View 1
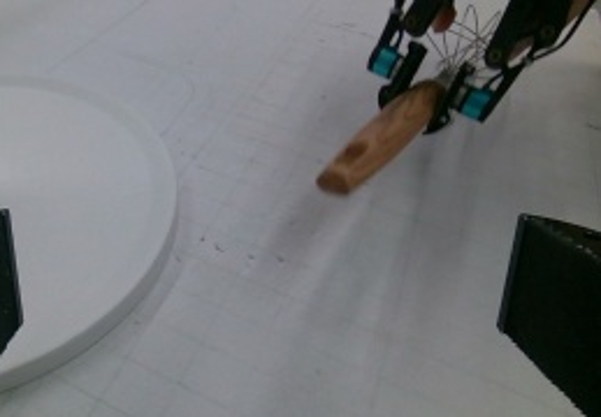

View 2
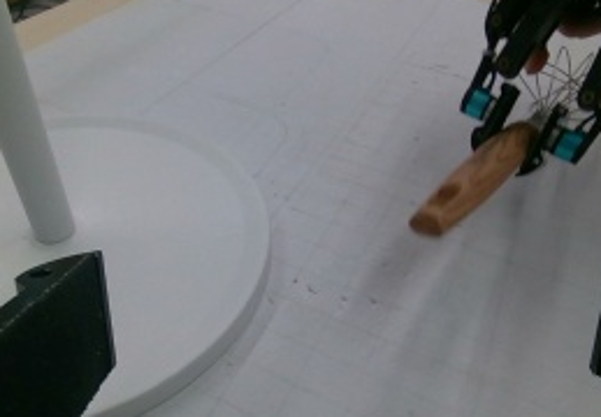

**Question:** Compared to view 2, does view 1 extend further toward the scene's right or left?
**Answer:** Right.

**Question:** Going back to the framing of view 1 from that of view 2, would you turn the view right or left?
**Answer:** Right.

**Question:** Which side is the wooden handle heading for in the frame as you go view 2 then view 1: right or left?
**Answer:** Left.

